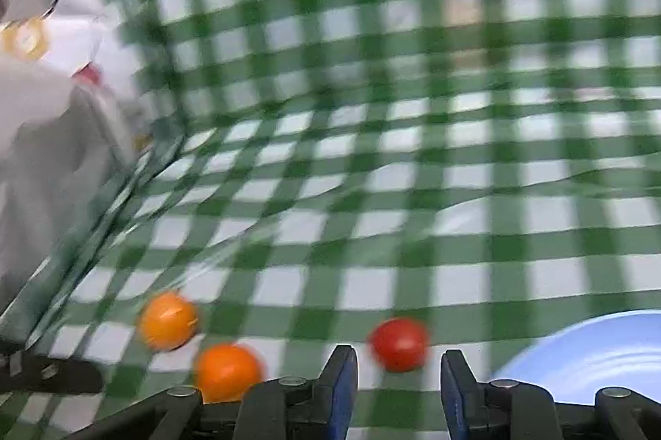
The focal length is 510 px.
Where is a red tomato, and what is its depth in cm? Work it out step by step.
Position in the image: (397, 342)
Opposite edges: (373, 354), (428, 334)
Span in pixels = sqrt((428 - 373)**2 + (354 - 334)**2) = 59 px
True span ~ 3.3 cm
Depth = focal length * true span / span in pixels = 510 * 3.3 / 59 = 28.5 cm
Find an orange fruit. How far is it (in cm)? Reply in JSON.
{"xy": [168, 318], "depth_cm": 30.4}
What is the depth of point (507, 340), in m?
0.284
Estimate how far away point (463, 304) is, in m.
0.309
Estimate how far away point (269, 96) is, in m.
0.529
